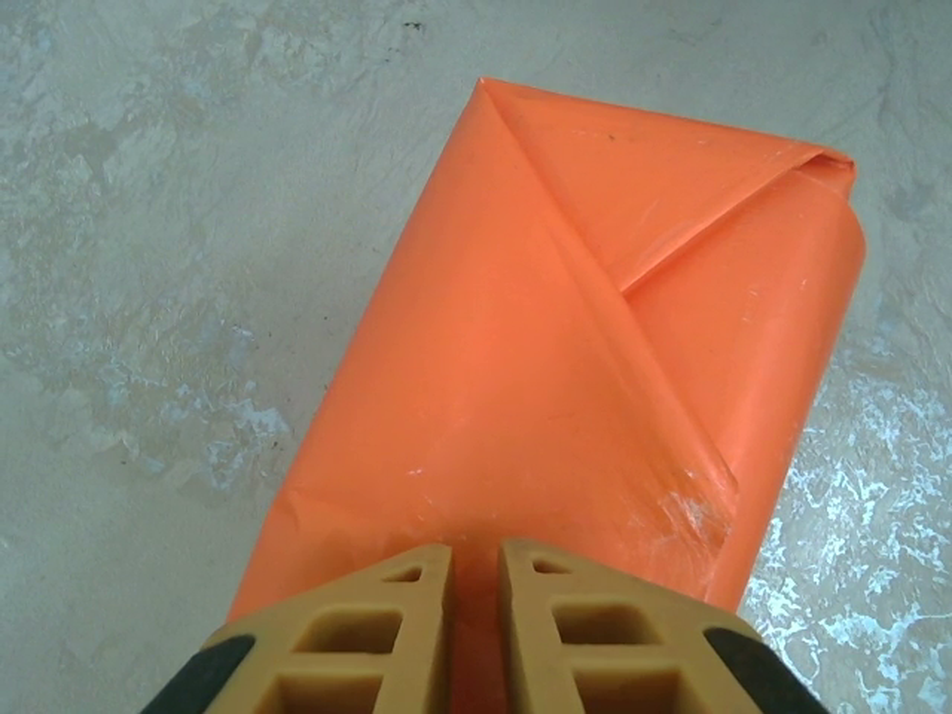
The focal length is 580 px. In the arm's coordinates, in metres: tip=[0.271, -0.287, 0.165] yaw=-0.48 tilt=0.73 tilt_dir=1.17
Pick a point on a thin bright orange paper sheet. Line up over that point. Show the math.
Thin bright orange paper sheet: pixel (583, 363)
Going straight down, the gripper lands at: (475, 564)
Offset right in the image ≈ 0.018 m
Offset up in the image ≈ 0.032 m
Image right, in the arm's axes = (cos(yaw), sin(yaw)) = (cos(-0.48), sin(-0.48)) = (0.887, -0.462)
Image up, in the arm's axes = (-sin(yaw), cos(yaw)) = (0.462, 0.887)
Move = offset right * image right + offset up * image up = 0.018 * (0.887, -0.462) + 0.032 * (0.462, 0.887) = (0.031, 0.020) m
Goal = tip + move = (0.271, -0.287) + (0.031, 0.020) = (0.302, -0.267) m
Length of the move = sqrt(0.031^2 + 0.020^2) = 0.037 m
Lined up before moving (within 0.02 m)? 0.037 >= 0.02, so no
